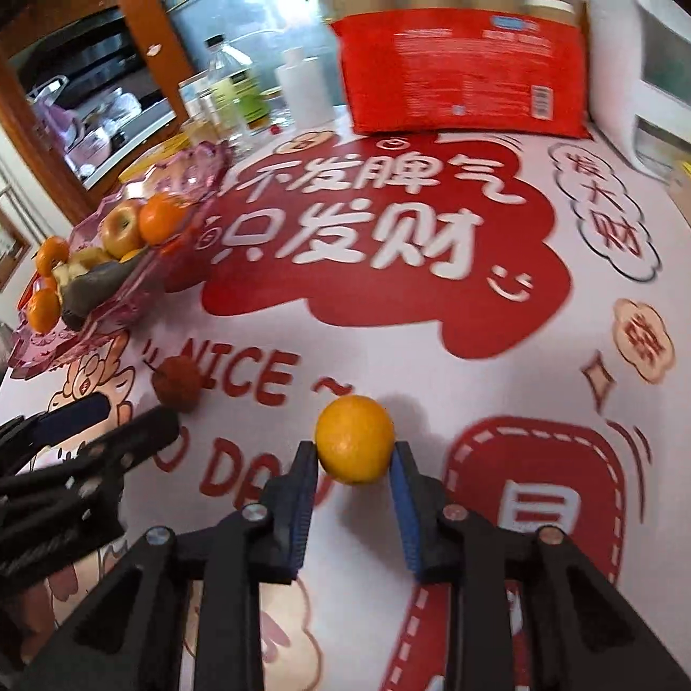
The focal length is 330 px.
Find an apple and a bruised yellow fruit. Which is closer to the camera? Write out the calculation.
Apple: pixel (119, 229), depth ≈ 22.7 cm
Bruised yellow fruit: pixel (356, 437), depth ≈ 11.1 cm
Compare the depths: 11.1 < 22.7
Closer: bruised yellow fruit
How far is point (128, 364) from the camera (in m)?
0.21
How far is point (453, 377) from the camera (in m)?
0.15
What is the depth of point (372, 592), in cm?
11.1
